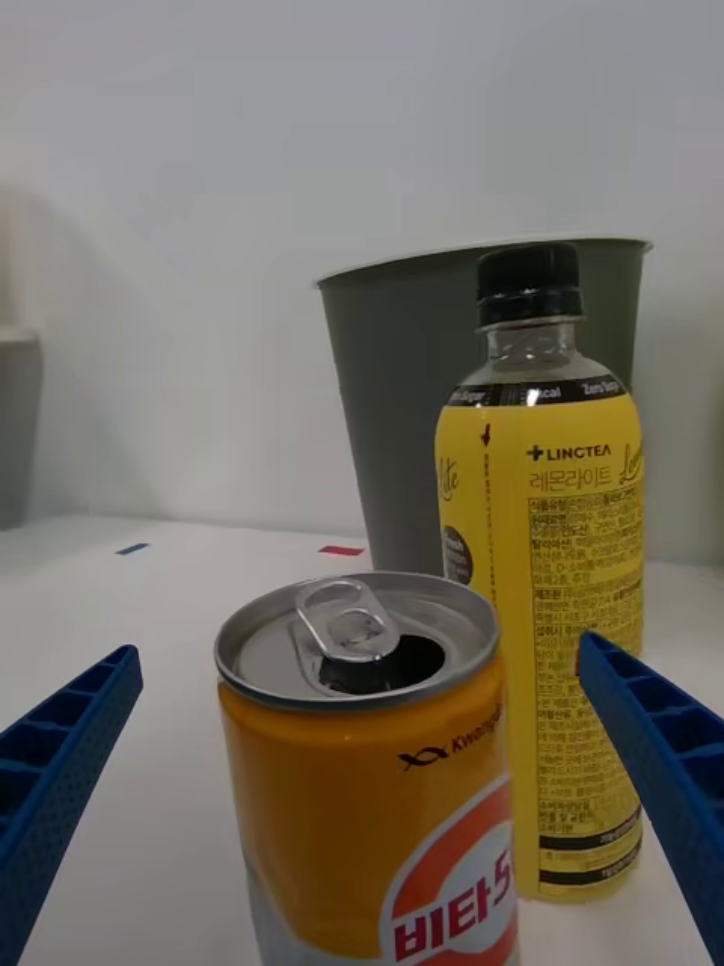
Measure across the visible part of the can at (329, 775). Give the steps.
Real size ≈ 4.6 cm
Edge pixels: (232, 781), (505, 765)
Apparent size = sqrt((505 - 232)^2 + (781 - 765)^2) = 273 px
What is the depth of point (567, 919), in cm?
18.8
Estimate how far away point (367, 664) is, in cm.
10.0
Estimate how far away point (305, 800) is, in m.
0.089
